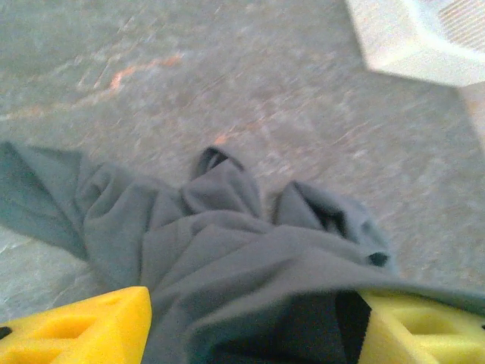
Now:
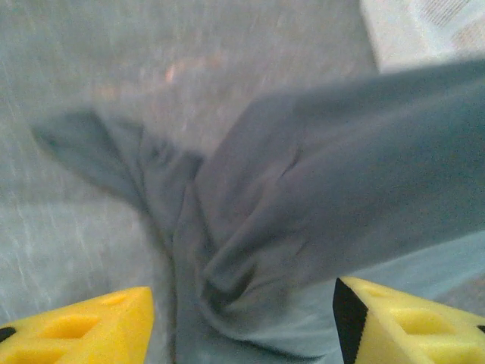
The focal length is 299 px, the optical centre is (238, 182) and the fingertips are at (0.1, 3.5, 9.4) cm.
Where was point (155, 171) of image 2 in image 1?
[98, 210]
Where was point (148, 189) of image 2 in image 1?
[88, 234]
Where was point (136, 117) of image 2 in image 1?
[72, 140]
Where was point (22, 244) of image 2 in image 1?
out of view
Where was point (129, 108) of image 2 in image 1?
[63, 130]
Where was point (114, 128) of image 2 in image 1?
[43, 158]
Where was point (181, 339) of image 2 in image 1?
out of view
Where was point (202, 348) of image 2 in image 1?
out of view
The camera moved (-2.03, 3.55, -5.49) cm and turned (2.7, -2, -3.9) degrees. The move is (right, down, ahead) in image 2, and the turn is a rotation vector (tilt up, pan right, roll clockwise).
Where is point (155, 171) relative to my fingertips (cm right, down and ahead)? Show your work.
Match in image 1: (98, 210)
Lens distortion: small
Corrected for the turn = (98, 210) rotated by (-2.7, 2, 3.9) degrees = (108, 215)
Parallax in x = 108 - 155 = -47 px
Pixels from centre = 108 - 238 = -130 px
Depth = (focal length · move right - pixels from centre · move ahead) / parallax = (299 · (-2.03) - (-130) · (-5.49)) / (-47) = (-606.97 - 713.7) / (-47) = -1320.67 / (-47) = 28.1 cm
Right of the camera = (x - centre x) · depth / focal length = (155 - 238) · 28.1 / 299 = -7.8 cm
Down from the camera = (y - centre y) · depth / focal length = (171 - 182) · 28.1 / 299 = -1.0 cm
From the fingertips = (right, down, depth) - fingertips = (-7.8, -1.0, 28.1) - (0.1, 3.5, 9.4) = (-7.9, -4.5, 18.7) cm
Between the fingers? no
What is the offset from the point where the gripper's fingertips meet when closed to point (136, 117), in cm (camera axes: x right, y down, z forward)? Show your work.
Match in image 1: (72, 140)
Lens distortion: small
Corrected for the turn = (72, 140) rotated by (-2.7, 2, 3.9) degrees = (89, 144)
Parallax in x = 89 - 136 = -47 px
Pixels from centre = 89 - 238 = -149 px
Depth = (focal length · move right - pixels from centre · move ahead) / parallax = (299 · (-2.03) - (-149) · (-5.49)) / (-47) = (-606.97 - 818.01) / (-47) = -1424.98 / (-47) = 30.3 cm
Right of the camera ≈ -10.4 cm
Down from the camera ≈ -6.7 cm
From the fingertips = (right, down, depth) - fingertips = (-10.4, -6.7, 30.3) - (0.1, 3.5, 9.4) = (-10.5, -10.2, 20.9) cm
Between the fingers? no
